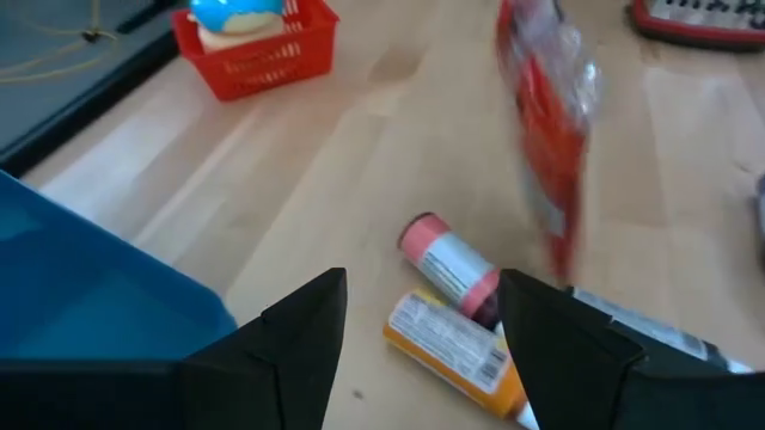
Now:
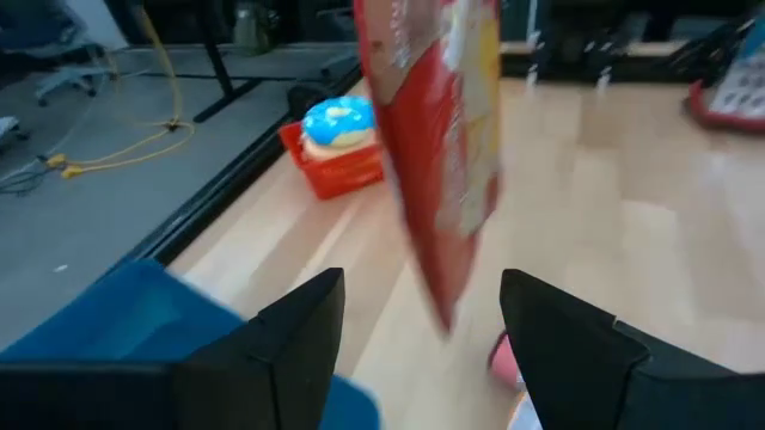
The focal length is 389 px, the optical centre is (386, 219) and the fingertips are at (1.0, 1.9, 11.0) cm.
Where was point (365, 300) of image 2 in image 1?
[257, 207]
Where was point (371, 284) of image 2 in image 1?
[266, 190]
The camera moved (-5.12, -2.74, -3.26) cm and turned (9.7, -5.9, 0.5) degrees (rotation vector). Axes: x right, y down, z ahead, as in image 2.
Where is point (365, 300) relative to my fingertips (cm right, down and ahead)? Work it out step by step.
Match in image 1: (257, 207)
Lens distortion: small
With the camera's turn undone = (257, 207) rotated by (-9.7, 5.9, -0.5) degrees = (299, 274)
Disparity in x = 299 − 365 = -66 px
Pixels from centre = 299 − 386 = -87 px
Depth = (focal length × move right − pixels from centre × move ahead) / disparity = (389 × (-5.12) − (-87) × (-3.26)) / (-66) = (-1991.68 − 283.62) / (-66) = -2275.3 / (-66) = 34.5 cm
Right of the camera = (x − centre x) × depth / focal length = (365 − 386) × 34.5 / 389 = -1.9 cm
Down from the camera = (y − centre y) × depth / focal length = (300 − 219) × 34.5 / 389 = 7.2 cm
Offset = (right, down, depth) − fingertips = (-1.9, 7.2, 34.5) − (1.0, 1.9, 11.0) = (-2.9, 5.3, 23.5) cm
Between the fingers? no
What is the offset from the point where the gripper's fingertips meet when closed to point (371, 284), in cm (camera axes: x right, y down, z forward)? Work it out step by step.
Match in image 1: (266, 190)
Lens distortion: small
With the camera's turn undone = (266, 190) rotated by (-9.7, 5.9, -0.5) degrees = (309, 257)
Disparity in x = 309 − 371 = -62 px
Pixels from centre = 309 − 386 = -77 px
Depth = (focal length × move right − pixels from centre × move ahead) / disparity = (389 × (-5.12) − (-77) × (-3.26)) / (-62) = (-1991.68 − 251.02) / (-62) = -2242.7 / (-62) = 36.2 cm
Right of the camera = (x − centre x) × depth / focal length = (371 − 386) × 36.2 / 389 = -1.4 cm
Down from the camera = (y − centre y) × depth / focal length = (284 − 219) × 36.2 / 389 = 6.0 cm
Offset = (right, down, depth) − fingertips = (-1.4, 6.0, 36.2) − (1.0, 1.9, 11.0) = (-2.4, 4.1, 25.2) cm
Between the fingers? no
